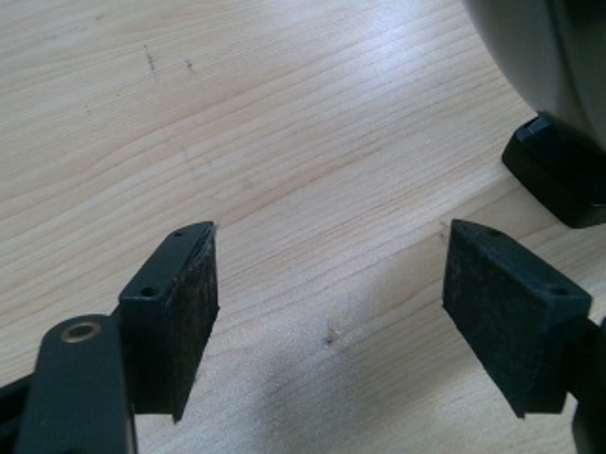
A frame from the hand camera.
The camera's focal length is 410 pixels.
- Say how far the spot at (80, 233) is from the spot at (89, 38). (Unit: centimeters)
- Approximately 16.0 cm.
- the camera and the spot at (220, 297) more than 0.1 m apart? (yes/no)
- yes
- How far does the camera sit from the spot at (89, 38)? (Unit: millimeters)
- It's roughly 270 mm from the lens.
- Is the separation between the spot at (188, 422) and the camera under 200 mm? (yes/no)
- yes
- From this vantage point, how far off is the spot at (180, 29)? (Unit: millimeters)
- 264 mm or so.
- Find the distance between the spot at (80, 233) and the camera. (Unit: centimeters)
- Approximately 18.6 cm.
